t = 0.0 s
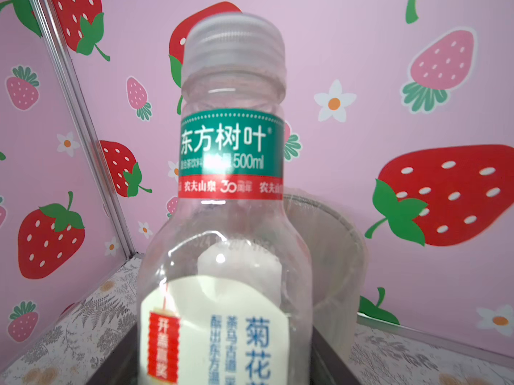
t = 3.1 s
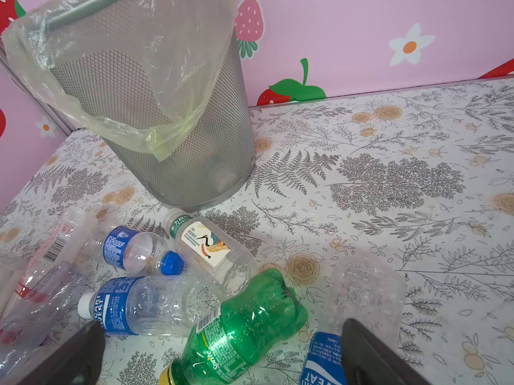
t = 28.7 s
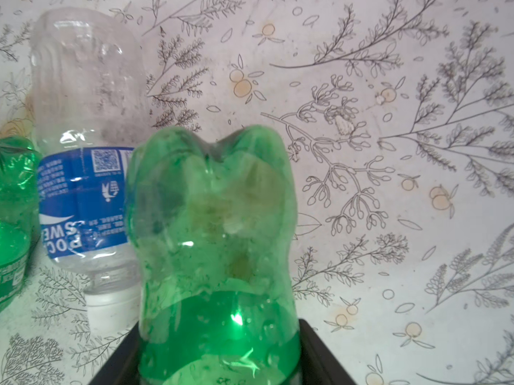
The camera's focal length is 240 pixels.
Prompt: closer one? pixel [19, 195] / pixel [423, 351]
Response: Pixel [19, 195], I think.

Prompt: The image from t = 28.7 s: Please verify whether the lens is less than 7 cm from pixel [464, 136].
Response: No.

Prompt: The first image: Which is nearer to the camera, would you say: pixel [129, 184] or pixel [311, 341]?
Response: That's pixel [311, 341].

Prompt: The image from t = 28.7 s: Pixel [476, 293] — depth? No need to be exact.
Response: Roughly 16 cm from the viewpoint.

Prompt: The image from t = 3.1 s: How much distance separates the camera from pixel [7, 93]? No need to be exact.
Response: About 58 cm from the camera.

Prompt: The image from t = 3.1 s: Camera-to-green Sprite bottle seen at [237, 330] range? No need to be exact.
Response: 22 cm.

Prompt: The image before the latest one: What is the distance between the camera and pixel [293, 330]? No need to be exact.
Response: Approximately 23 cm.

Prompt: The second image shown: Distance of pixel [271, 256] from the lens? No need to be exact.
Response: It's roughly 33 cm from the lens.

